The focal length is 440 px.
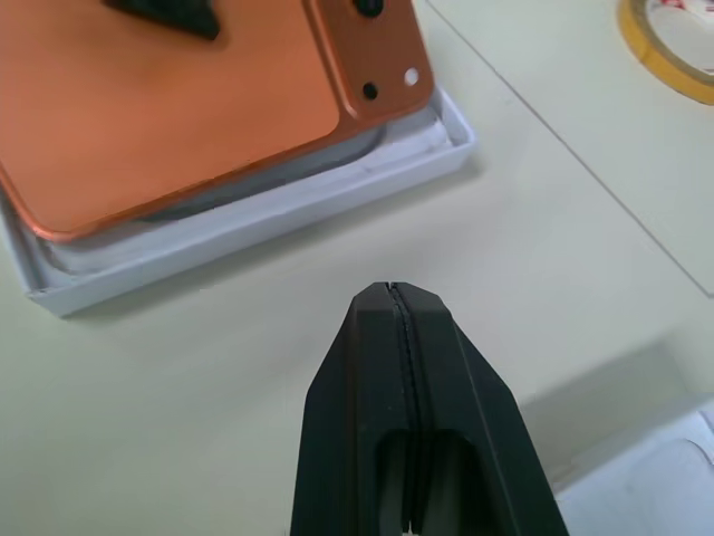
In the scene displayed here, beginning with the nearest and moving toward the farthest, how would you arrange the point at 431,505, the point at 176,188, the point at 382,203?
1. the point at 431,505
2. the point at 176,188
3. the point at 382,203

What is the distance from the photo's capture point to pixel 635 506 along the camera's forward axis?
0.170 m

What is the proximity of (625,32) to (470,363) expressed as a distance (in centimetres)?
34.8

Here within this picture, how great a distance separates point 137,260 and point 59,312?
0.038 m

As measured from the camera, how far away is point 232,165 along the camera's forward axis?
160 millimetres

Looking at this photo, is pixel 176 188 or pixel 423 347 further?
pixel 176 188

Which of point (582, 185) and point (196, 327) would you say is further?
point (582, 185)

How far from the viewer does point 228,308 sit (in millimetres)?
182

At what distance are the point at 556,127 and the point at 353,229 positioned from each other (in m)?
0.148

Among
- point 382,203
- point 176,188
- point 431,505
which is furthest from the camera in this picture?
point 382,203

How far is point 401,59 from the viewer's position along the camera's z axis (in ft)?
0.599

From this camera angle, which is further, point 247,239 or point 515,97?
point 515,97

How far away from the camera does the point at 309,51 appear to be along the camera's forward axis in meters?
0.167

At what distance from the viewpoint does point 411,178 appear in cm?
21.5

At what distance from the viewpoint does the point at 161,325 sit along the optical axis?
0.175 m

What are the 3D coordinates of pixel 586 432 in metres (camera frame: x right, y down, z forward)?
(0.099, 0.069, 0.184)

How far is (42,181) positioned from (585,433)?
0.731 ft

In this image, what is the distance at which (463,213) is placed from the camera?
0.724 feet

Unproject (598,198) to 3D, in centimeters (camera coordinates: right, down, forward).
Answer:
(13.8, -3.9, 24.4)

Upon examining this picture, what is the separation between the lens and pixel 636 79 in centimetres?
29.7

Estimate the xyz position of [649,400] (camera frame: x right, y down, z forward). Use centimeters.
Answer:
(13.5, 6.0, 19.8)

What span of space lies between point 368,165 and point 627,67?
22.1cm
